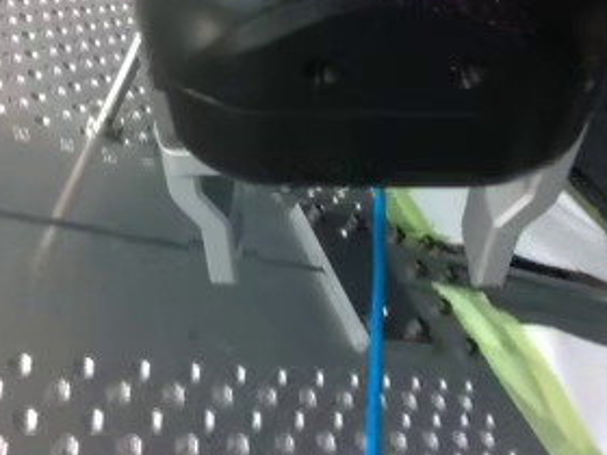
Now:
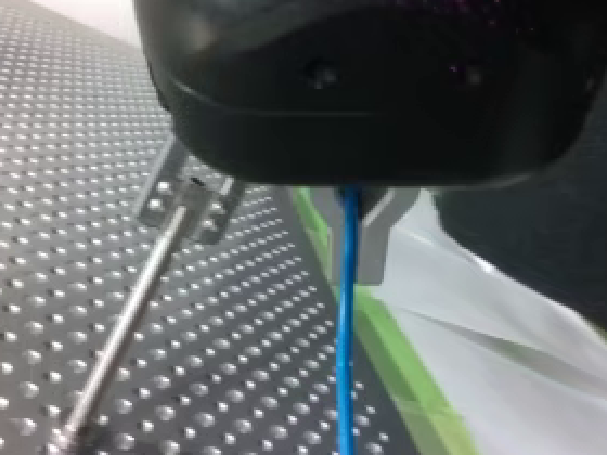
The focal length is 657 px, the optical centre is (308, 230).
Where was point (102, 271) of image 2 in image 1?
[96, 23]
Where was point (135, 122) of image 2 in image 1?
out of view
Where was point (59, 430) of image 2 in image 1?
[93, 118]
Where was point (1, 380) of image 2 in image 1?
[38, 85]
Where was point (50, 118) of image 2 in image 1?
out of view
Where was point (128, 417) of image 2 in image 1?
[142, 124]
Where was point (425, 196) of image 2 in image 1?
hidden
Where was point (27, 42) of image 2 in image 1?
out of view
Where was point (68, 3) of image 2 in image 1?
out of view
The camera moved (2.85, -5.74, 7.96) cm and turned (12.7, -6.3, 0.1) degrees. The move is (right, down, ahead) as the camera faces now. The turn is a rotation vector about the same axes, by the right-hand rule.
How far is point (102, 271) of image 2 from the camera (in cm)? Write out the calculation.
Same point in image 1: (96, 23)
Lens distortion: small
Corrected for the turn = (96, 23) rotated by (-12.7, 6.3, -0.1) degrees = (180, 179)
Shift in y = 179 - 271 = -92 px
Pixels from centre = 179 - 230 = -51 px
Depth = (focal length · move down - pixels from centre · move ahead) / shift = (657 · (-5.74) - (-51) · 7.96) / (-92) = (-3771.18 - (-405.96)) / (-92) = -3365.22 / (-92) = 36.6 cm
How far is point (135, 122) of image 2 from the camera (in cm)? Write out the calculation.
Same point in image 1: out of view, so can't triangulate
Depth by eye ≈ 59.7 cm
